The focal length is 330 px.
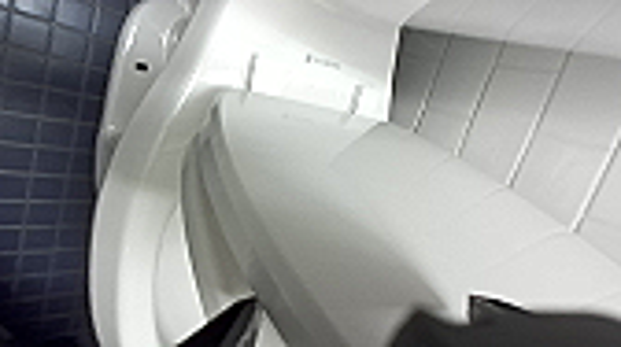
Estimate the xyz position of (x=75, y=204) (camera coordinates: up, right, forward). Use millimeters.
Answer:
(-43, -445, 639)

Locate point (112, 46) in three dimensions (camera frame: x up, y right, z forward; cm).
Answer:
(24.3, -34.3, 58.5)

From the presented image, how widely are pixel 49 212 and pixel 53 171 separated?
80 millimetres

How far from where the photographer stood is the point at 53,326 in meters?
0.687

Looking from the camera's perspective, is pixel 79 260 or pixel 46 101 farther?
pixel 79 260

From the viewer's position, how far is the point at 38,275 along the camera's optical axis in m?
0.637

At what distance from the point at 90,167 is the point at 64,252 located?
7.16 inches

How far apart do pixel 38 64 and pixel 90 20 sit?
11.0 centimetres

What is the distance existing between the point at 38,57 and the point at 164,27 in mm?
204

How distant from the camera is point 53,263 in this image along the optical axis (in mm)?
648

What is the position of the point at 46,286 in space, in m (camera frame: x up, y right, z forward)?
(-0.205, -0.514, 0.652)

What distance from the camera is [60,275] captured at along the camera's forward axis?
2.177 feet

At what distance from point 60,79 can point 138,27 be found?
0.157 metres

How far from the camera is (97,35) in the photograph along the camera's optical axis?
1.862 feet

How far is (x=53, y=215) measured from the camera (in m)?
0.621

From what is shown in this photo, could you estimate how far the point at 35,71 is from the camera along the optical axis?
534 mm

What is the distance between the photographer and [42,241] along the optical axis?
24.55 inches

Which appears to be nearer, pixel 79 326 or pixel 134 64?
pixel 134 64

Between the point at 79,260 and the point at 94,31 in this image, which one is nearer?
the point at 94,31

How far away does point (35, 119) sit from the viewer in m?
0.555

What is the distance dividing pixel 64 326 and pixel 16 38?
0.569 metres
